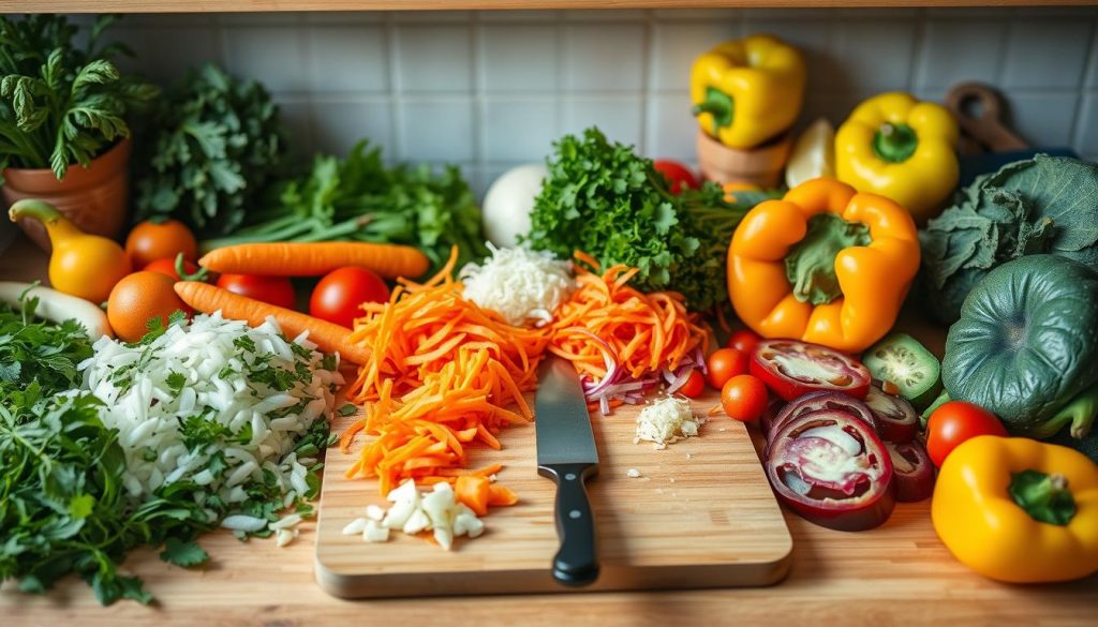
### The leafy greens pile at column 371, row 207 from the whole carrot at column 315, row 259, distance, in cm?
8.5 cm

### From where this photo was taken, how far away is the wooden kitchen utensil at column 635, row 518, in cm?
94.7 cm

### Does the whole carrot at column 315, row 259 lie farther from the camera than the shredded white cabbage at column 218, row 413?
Yes

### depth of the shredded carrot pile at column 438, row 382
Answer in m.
1.027 m

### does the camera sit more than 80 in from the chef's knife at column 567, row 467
No

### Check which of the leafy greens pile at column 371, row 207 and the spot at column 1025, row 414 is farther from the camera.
The leafy greens pile at column 371, row 207

